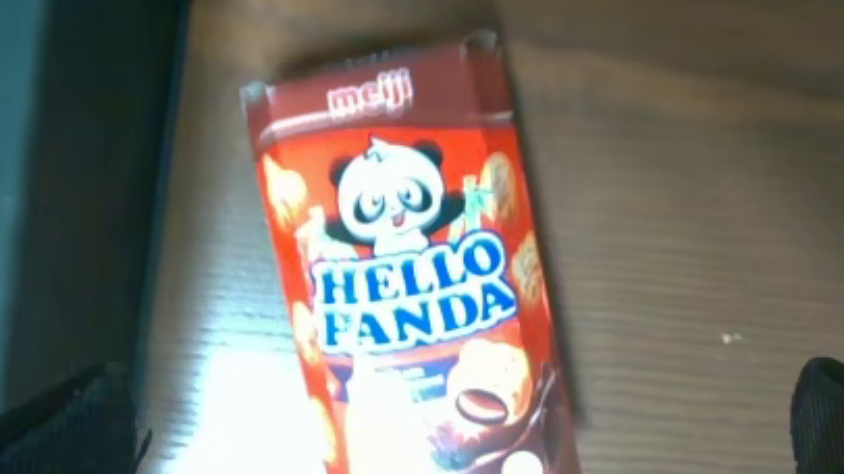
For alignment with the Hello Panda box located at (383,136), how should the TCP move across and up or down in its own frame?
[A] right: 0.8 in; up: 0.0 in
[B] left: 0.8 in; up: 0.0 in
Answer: B
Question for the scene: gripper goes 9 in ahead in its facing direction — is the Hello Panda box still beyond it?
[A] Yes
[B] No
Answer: B
